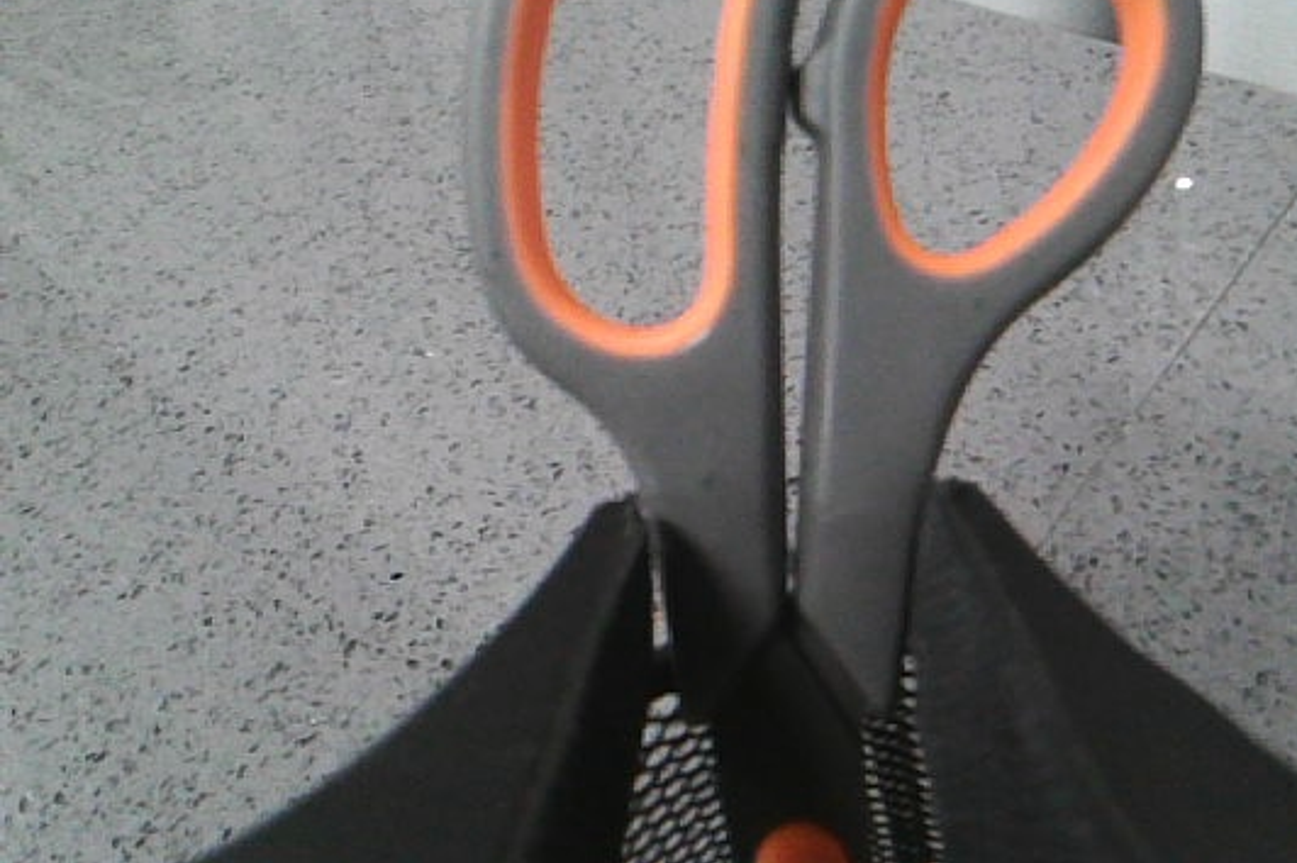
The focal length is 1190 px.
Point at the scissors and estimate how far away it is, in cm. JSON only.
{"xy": [908, 315], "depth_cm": 10.9}
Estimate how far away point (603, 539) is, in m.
0.101
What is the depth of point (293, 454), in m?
0.289
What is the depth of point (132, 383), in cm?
31.3
